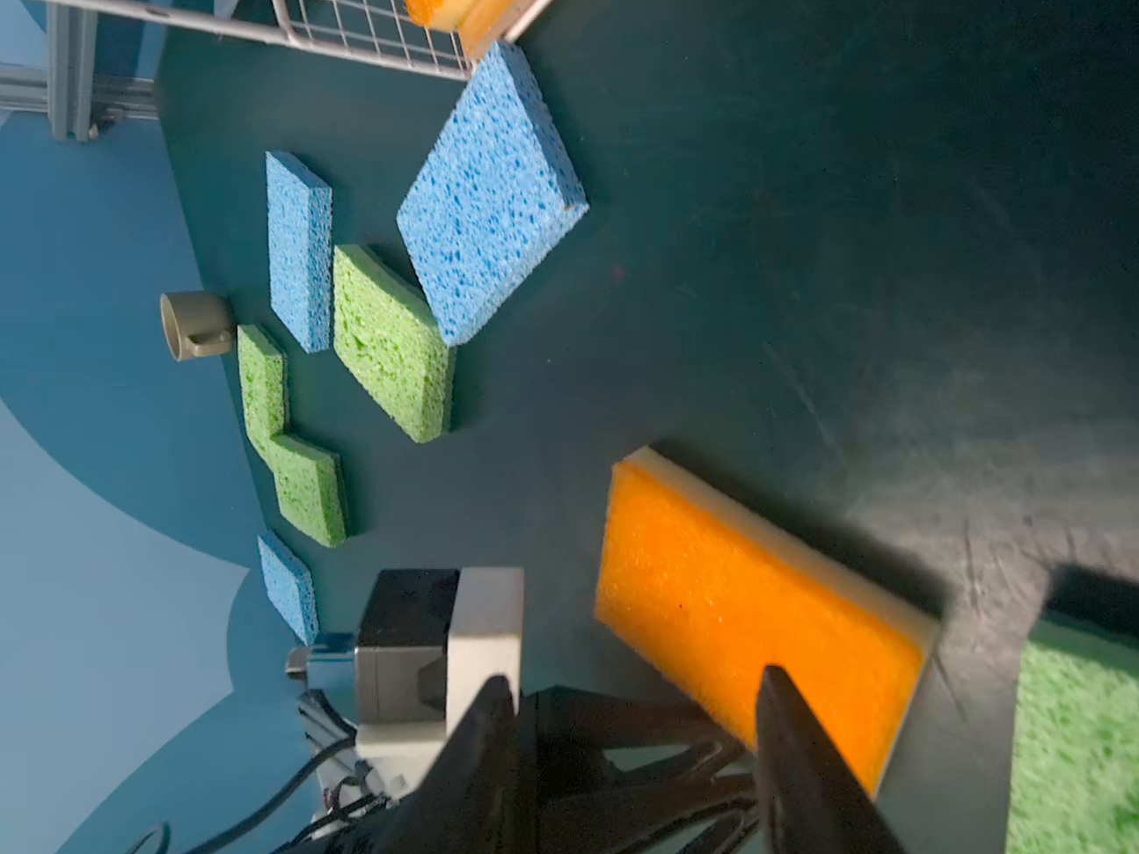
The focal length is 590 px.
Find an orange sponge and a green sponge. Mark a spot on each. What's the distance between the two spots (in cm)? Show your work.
Orange sponge: pixel (720, 595), depth ~ 20.3 cm
Green sponge: pixel (386, 343), depth ~ 34.8 cm
Gap across the image ~ 19.3 cm
Depth gap = 34.8 - 20.3 = 14.5 cm
Distance = sqrt(gap across the image**2 + depth gap**2) = sqrt(19.3**2 + 14.5**2) = 24.1 cm
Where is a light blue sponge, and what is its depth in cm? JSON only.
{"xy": [287, 573], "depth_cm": 61.1}
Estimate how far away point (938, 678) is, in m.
0.177
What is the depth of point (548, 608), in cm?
31.4
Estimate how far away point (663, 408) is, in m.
0.234
